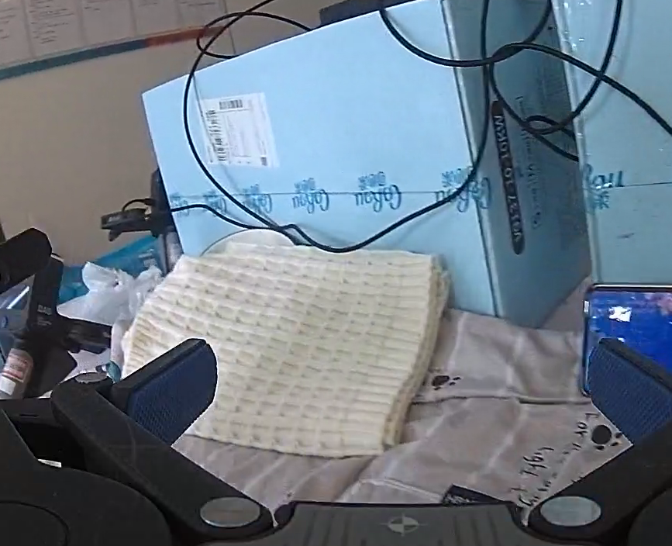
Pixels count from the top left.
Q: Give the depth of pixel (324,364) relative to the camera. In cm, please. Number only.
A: 41.1
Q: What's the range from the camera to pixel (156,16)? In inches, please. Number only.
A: 82.3
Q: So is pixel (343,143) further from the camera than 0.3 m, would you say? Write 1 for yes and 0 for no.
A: 1
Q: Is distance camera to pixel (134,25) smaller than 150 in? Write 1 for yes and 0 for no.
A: 1
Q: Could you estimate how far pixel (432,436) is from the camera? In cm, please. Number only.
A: 34.2
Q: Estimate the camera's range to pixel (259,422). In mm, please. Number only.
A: 382
